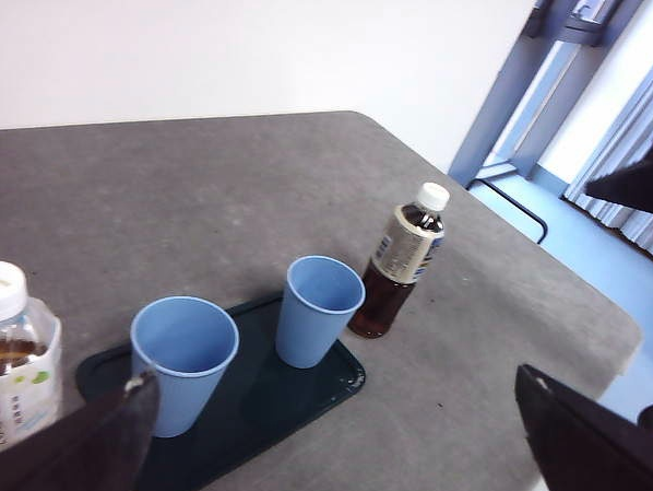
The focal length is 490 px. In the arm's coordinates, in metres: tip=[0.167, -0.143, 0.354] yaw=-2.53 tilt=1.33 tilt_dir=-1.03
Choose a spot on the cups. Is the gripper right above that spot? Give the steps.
Cups: at (183, 362)
Going straight down, the gripper lands: below the picture
Gap right in the picture ≈ -0.071 m
Gap up in the picture ≈ 0.239 m
Picture right, in the arm's axes = (cos(yaw), sin(yaw)) = (cos(-2.53), sin(-2.53)) = (-0.819, -0.574)
Picture up, in the arm's axes = (-sin(yaw), cos(yaw)) = (0.574, -0.819)
Move = gap right × picture right + gap up × picture up = -0.071 × (-0.819, -0.574) + 0.239 × (0.574, -0.819) = (0.195, -0.155) m
New position = tip + move = (0.167, -0.143) + (0.195, -0.155) = (0.362, -0.298) m
Length of the move = √(0.195² + (-0.155)²) = 0.249 m
Lined up (within 0.02 m)? 0.249 ≥ 0.02, so no
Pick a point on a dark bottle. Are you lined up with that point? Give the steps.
Dark bottle: at (402, 264)
Going straight down, the gripper lands: below the picture
Gap right in the picture ≈ 0.129 m
Gap up in the picture ≈ 0.369 m
Picture right, in the arm's axes = (cos(yaw), sin(yaw)) = (cos(-2.53), sin(-2.53)) = (-0.819, -0.574)
Picture up, in the arm's axes = (-sin(yaw), cos(yaw)) = (0.574, -0.819)
Move = gap right × picture right + gap up × picture up = 0.129 × (-0.819, -0.574) + 0.369 × (0.574, -0.819) = (0.106, -0.376) m
New position = tip + move = (0.167, -0.143) + (0.106, -0.376) = (0.273, -0.519) m
Length of the move = √(0.106² + (-0.376)²) = 0.391 m
Lined up (within 0.02 m)? 0.391 ≥ 0.02, so no
